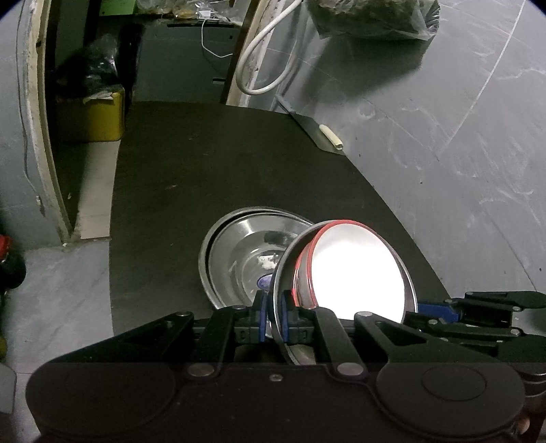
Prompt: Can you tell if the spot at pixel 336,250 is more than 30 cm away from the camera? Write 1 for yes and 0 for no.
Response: 0

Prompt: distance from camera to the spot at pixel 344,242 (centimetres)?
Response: Roughly 17.3 cm.

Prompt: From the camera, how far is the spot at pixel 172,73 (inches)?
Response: Roughly 35.8 in.

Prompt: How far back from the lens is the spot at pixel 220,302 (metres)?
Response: Roughly 0.206 m.

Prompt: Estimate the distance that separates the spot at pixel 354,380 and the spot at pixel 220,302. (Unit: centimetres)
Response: Roughly 16.9 cm.

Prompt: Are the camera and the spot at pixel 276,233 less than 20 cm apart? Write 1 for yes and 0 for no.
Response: 0

